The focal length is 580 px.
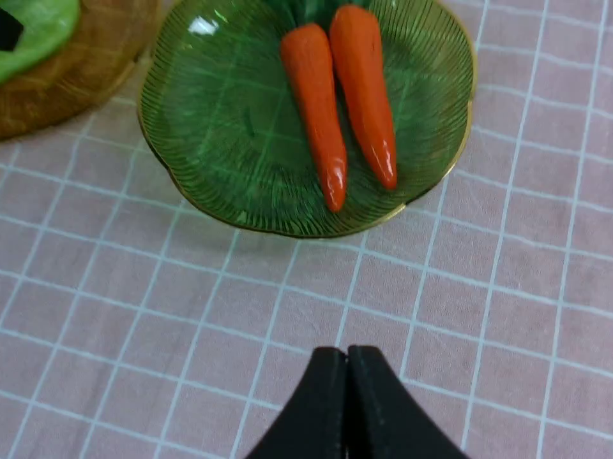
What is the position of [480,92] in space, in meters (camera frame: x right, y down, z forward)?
(0.128, -0.101, 0.424)

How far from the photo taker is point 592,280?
38.5 cm

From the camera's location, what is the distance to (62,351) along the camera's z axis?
40.4 cm

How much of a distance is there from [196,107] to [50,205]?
0.13m

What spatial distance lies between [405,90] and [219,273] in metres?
0.19

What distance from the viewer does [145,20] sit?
0.45 m

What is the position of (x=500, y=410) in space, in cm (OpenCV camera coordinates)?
(12.5, 11.7, 36.8)

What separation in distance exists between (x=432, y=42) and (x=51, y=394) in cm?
35.7

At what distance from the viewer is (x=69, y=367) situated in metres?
0.40

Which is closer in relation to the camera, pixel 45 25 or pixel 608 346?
pixel 608 346

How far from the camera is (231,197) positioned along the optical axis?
41.6cm

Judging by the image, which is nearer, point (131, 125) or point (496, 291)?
point (496, 291)

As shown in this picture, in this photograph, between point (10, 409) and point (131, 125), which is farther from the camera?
point (131, 125)

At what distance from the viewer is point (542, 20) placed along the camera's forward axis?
43.3 centimetres

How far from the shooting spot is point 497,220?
1.315 ft

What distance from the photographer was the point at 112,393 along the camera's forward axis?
0.39 m

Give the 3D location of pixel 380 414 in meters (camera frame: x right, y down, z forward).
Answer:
(0.011, 0.028, 0.087)

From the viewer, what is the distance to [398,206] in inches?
14.84

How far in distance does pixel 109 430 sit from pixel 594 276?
0.34m

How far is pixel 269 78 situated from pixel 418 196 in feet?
0.50

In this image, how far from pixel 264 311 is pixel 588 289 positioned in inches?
8.64
